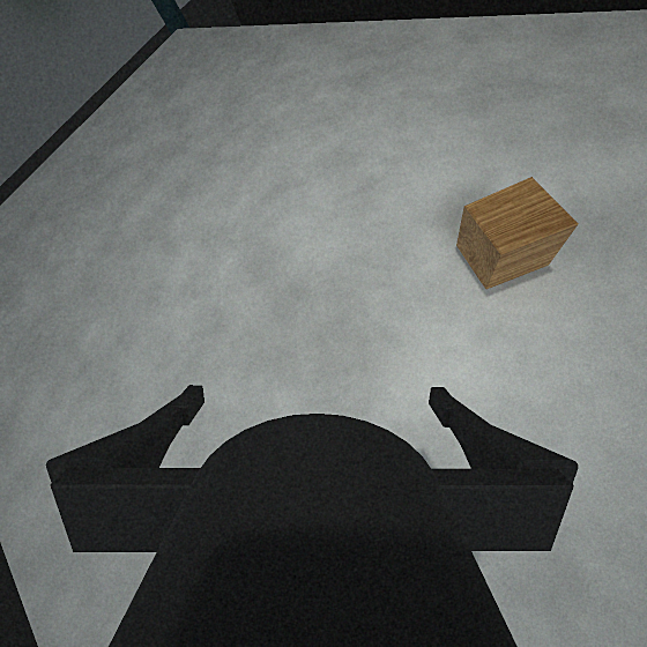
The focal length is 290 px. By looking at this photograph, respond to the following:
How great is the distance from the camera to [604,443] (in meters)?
0.17

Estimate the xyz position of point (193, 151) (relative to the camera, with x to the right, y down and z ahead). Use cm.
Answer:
(-19.9, -26.3, 43.9)

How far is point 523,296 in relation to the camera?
0.22m

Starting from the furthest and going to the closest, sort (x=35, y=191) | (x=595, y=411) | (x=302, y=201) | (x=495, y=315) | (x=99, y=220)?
(x=35, y=191) → (x=99, y=220) → (x=302, y=201) → (x=495, y=315) → (x=595, y=411)

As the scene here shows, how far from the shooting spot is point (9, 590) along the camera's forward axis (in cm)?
118.5

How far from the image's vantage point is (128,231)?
0.41 m

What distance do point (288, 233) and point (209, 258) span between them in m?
0.10

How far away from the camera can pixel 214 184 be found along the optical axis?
0.39 metres

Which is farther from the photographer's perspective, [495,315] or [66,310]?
[66,310]

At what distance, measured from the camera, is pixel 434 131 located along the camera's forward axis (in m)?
0.31

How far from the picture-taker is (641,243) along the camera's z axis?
0.21 m

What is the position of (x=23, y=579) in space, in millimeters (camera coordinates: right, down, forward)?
(-260, 222, 248)

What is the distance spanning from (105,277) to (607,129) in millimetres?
566

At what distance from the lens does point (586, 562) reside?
0.16 m

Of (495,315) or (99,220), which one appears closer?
(495,315)

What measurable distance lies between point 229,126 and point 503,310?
1.509 feet

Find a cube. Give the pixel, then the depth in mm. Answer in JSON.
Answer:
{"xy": [513, 232], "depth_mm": 189}

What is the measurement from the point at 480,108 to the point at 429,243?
0.18 meters
